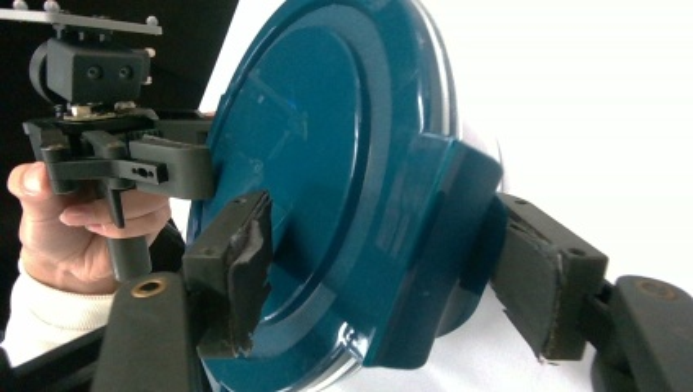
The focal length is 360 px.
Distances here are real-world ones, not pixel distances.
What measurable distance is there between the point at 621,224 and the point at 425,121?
0.079 meters

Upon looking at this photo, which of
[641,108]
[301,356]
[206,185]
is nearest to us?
[301,356]

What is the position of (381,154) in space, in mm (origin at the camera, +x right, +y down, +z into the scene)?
(7, -8, 71)

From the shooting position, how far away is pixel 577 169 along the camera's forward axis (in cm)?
11.5

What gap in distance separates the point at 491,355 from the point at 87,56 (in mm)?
247

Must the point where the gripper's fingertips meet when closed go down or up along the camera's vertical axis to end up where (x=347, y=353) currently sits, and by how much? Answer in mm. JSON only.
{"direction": "down", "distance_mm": 28}

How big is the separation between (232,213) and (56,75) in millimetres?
193

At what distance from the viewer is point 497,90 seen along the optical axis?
0.470ft

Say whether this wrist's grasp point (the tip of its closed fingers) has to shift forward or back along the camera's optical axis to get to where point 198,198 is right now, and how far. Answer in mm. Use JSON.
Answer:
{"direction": "forward", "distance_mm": 45}

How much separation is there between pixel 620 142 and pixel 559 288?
0.071 metres

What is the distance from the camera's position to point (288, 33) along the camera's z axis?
125mm

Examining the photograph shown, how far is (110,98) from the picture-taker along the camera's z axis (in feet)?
0.707

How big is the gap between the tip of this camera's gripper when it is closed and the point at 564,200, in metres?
0.063

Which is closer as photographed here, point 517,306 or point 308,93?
point 517,306

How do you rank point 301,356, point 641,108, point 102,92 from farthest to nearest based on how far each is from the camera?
1. point 102,92
2. point 641,108
3. point 301,356

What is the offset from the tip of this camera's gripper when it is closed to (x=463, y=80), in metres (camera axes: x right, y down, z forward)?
(0.043, -0.058, 0.045)

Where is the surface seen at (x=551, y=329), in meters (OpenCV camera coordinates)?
(0.038, 0.025, 0.065)

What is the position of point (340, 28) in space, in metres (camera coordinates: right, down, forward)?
(-0.001, -0.043, 0.092)

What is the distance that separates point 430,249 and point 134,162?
0.148m

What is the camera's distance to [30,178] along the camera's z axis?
187 millimetres

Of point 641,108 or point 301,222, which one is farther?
point 641,108

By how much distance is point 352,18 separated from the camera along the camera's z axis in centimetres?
8.9

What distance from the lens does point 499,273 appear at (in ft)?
0.268

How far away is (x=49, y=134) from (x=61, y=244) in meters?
0.089

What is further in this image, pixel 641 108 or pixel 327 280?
pixel 641 108

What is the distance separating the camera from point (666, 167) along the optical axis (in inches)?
3.85

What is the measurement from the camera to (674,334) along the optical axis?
0.051 meters
